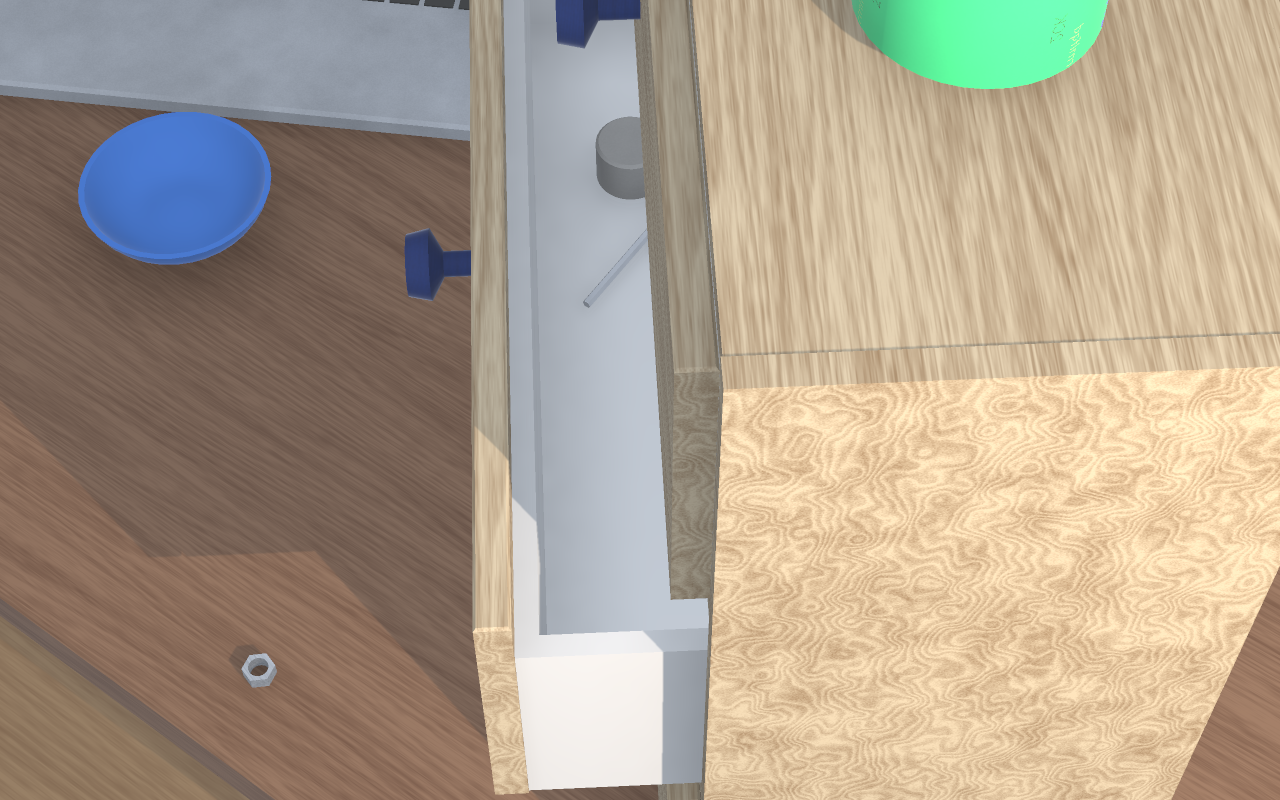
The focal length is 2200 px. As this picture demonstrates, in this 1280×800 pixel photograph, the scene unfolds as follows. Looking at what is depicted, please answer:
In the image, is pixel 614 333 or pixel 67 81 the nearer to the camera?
pixel 614 333

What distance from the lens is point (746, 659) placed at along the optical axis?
2.219 ft

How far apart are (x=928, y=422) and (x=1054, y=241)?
0.197ft

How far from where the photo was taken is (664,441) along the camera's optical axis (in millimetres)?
671

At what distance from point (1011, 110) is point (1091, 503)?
11.1 centimetres

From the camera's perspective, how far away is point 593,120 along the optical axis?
964 millimetres

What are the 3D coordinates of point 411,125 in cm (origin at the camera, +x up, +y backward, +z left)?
(14.3, -114.7, 11.9)

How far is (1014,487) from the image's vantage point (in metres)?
0.601

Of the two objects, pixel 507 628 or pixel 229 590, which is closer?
pixel 507 628

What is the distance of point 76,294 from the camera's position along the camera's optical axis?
1.097 meters

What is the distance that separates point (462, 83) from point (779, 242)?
0.605 meters

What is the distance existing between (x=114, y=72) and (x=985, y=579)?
26.96 inches

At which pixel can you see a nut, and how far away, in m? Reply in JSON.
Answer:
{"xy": [257, 662], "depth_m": 0.977}

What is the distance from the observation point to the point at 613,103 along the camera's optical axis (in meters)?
0.970

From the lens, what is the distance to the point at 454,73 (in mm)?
1165

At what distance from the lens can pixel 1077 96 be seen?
612 mm

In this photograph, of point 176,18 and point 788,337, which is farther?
point 176,18

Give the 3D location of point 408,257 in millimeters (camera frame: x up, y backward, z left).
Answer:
(54, -831, 87)
